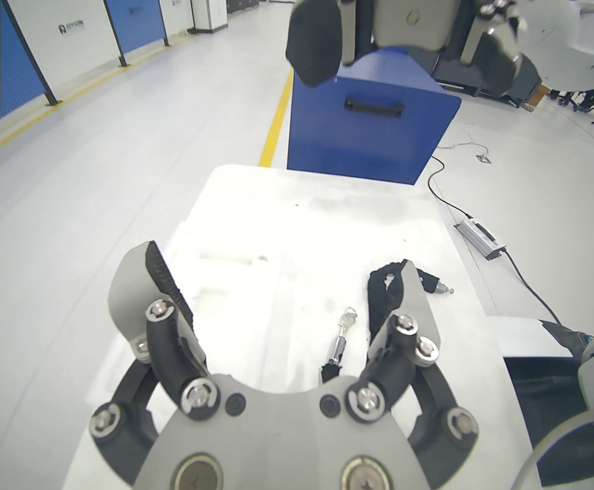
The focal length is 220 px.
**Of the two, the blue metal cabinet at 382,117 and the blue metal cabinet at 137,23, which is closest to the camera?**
blue metal cabinet at 382,117

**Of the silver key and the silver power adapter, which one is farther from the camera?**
silver power adapter

